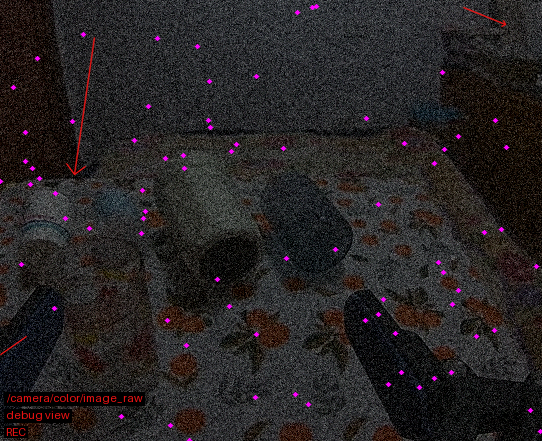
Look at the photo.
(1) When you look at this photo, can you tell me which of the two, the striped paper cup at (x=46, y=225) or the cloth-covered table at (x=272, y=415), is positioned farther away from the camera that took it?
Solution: the striped paper cup
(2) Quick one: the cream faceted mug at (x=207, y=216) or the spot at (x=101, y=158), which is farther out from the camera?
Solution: the spot at (x=101, y=158)
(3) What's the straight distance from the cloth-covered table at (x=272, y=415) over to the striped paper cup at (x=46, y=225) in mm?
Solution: 282 mm
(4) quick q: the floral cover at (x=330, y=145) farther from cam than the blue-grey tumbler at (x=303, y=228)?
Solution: yes
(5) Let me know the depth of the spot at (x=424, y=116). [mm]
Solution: 1835 mm
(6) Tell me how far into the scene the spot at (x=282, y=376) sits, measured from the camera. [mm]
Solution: 245 mm
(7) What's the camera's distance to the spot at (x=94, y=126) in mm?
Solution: 2246 mm
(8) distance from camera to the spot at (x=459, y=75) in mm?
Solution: 1823 mm
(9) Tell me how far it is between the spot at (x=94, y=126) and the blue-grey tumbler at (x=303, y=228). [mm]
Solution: 2394 mm
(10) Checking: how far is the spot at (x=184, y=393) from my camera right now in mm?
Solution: 229 mm
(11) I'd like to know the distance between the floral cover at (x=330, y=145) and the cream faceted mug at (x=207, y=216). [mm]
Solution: 1167 mm
